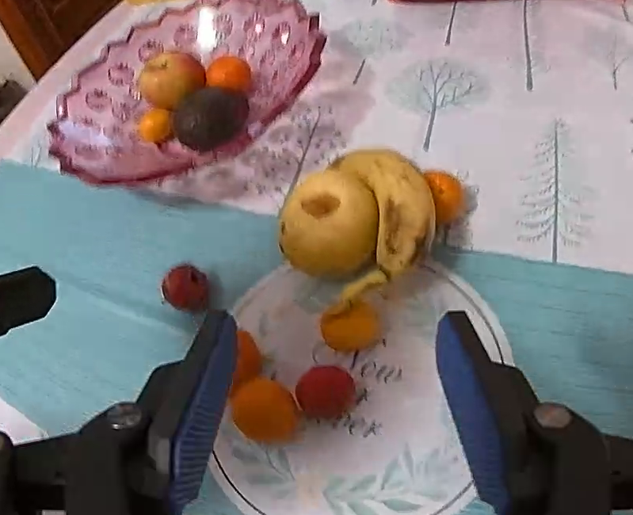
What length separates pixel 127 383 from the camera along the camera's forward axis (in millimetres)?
325

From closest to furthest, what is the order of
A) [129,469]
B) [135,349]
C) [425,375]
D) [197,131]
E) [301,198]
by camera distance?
[129,469] → [425,375] → [301,198] → [135,349] → [197,131]

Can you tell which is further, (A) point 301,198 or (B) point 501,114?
(B) point 501,114

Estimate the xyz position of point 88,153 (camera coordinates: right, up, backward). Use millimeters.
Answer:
(-212, 91, -406)

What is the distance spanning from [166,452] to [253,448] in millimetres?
231

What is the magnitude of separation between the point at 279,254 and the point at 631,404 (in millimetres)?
267

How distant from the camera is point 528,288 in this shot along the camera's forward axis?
0.997 ft

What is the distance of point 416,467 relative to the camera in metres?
0.26

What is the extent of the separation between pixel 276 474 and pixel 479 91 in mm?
359

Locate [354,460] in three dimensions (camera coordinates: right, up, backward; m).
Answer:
(0.021, -0.122, -0.272)

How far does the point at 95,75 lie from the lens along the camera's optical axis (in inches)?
17.90

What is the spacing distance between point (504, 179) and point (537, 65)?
0.16 metres

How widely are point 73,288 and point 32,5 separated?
1.18 m

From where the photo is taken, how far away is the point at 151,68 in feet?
1.41

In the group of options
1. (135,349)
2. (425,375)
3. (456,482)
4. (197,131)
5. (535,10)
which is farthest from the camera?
(535,10)

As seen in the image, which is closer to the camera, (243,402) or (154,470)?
(154,470)

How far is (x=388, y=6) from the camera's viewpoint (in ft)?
1.68

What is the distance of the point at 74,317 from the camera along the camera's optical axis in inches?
14.41

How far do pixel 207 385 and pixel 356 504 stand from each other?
20.7cm

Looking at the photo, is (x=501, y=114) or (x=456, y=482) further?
(x=501, y=114)

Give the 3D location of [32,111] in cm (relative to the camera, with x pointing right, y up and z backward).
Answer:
(-39.2, 18.7, -56.0)

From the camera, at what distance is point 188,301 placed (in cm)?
33.0

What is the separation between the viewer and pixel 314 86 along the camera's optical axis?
0.46 m
